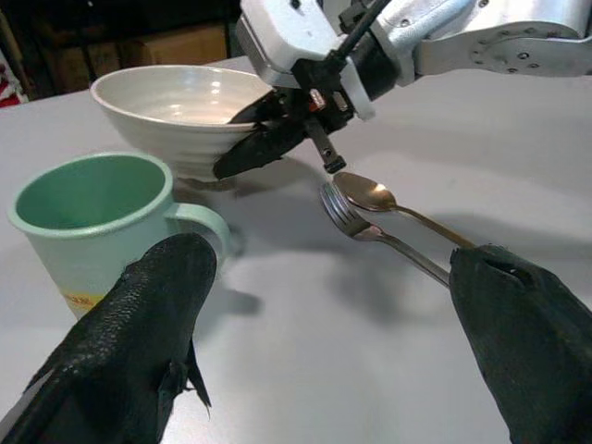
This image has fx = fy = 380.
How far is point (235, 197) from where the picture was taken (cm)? 34.6 centimeters.
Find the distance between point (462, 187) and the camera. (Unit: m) 0.363 meters.
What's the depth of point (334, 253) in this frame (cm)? 29.4 centimeters.
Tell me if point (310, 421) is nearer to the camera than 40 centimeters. Yes.
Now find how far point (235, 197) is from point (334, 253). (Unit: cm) 11.2 centimeters.
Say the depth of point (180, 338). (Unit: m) 0.077 meters.
